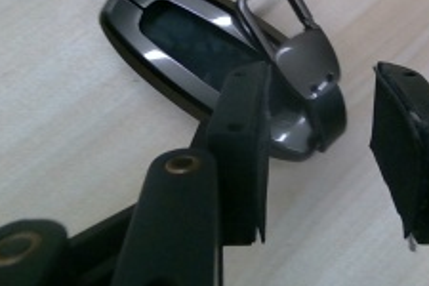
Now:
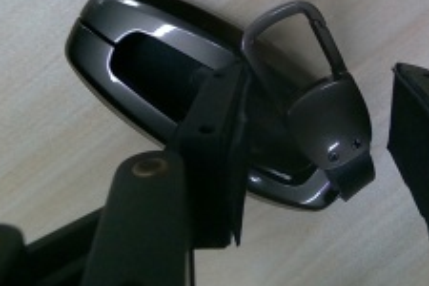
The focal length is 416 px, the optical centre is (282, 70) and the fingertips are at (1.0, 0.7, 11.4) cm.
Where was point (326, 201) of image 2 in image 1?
[309, 147]
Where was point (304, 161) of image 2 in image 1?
[288, 97]
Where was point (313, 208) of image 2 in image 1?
[297, 156]
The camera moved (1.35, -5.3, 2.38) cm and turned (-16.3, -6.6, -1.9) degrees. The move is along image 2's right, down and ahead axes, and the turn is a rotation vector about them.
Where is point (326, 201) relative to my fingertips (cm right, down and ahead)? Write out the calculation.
Match in image 1: (309, 147)
Lens distortion: small
With the camera's turn undone = (309, 147) rotated by (16.3, 6.6, 1.9) degrees = (357, 29)
Disparity in y = 29 - 201 = -172 px
Pixels from centre = 29 - 70 = -41 px
Depth = (focal length · move down - pixels from centre · move ahead) / disparity = (416 · (-5.3) - (-41) · 2.38) / (-172) = (-2204.8 - (-97.58)) / (-172) = -2107.22 / (-172) = 12.3 cm
Right of the camera = (x - centre x) · depth / focal length = (326 - 282) · 12.3 / 416 = 1.3 cm
Down from the camera = (y - centre y) · depth / focal length = (201 - 70) · 12.3 / 416 = 3.9 cm
From the fingertips = (right, down, depth) - fingertips = (1.3, 3.9, 12.3) - (1.0, 0.7, 11.4) = (0.3, 3.2, 0.9) cm
Is that point where the fingertips would close? no
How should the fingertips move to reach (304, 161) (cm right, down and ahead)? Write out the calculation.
Match in image 1: (288, 97)
Lens distortion: small
With the camera's turn undone = (288, 97) rotated by (16.3, 6.6, 1.9) degrees = (338, -22)
Disparity in y = -22 - 161 = -183 px
Pixels from centre = -22 - 70 = -92 px
Depth = (focal length · move down - pixels from centre · move ahead) / disparity = (416 · (-5.3) - (-92) · 2.38) / (-183) = (-2204.8 - (-218.96)) / (-183) = -1985.84 / (-183) = 10.9 cm
Right of the camera = (x - centre x) · depth / focal length = (304 - 282) · 10.9 / 416 = 0.6 cm
Down from the camera = (y - centre y) · depth / focal length = (161 - 70) · 10.9 / 416 = 2.4 cm
From the fingertips = (right, down, depth) - fingertips = (0.6, 2.4, 10.9) - (1.0, 0.7, 11.4) = (-0.4, 1.7, -0.5) cm
Is that point where the fingertips would close? maybe
